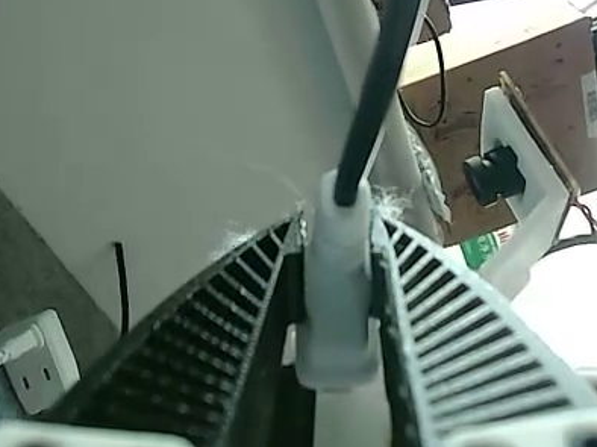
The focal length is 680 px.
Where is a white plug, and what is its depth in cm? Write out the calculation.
Location: (332, 297)
Opposite edges: (304, 279), (369, 283)
Span in pixels = sqrt((369 - 304)^2 + (283 - 279)^2) = 65 px
Physical span ≈ 1.1 cm
Depth = focal length * physical span / span in pixels = 680 * 1.1 / 65 = 11.5 cm
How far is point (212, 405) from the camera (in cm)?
8.4
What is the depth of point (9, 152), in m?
0.448
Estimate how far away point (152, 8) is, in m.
0.423
